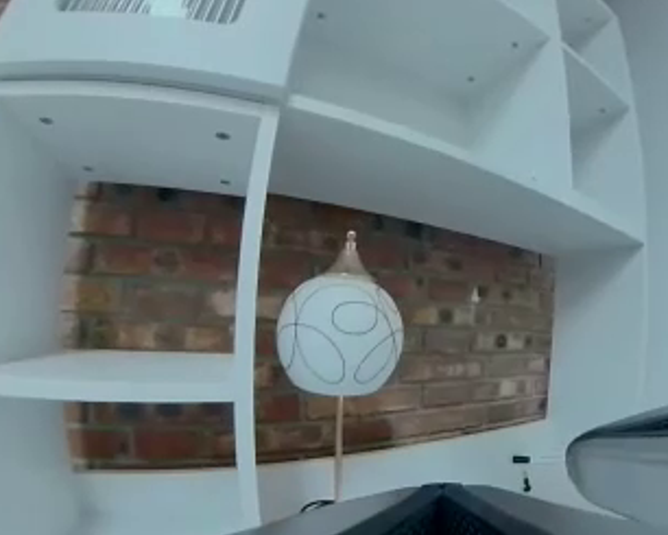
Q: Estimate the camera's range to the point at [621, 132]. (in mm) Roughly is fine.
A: 537
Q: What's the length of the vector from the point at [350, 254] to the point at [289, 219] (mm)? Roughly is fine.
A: 280
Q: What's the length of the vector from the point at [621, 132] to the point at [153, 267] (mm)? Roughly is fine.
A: 950
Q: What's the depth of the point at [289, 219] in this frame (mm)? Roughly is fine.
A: 608
